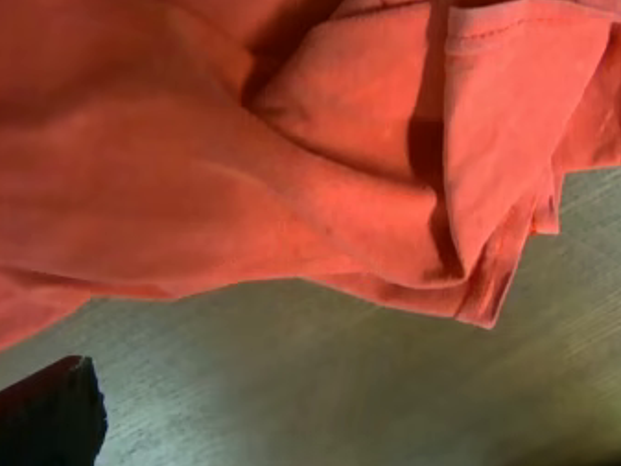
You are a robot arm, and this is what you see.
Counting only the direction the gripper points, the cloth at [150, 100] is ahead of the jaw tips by 13.4 centimeters.
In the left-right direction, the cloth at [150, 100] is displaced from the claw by 8.4 centimeters left.
